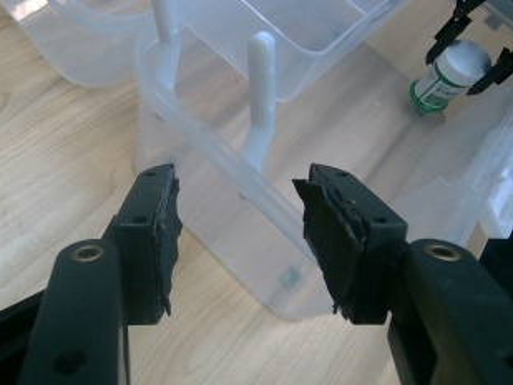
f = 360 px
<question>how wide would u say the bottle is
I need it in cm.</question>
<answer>3.5</answer>
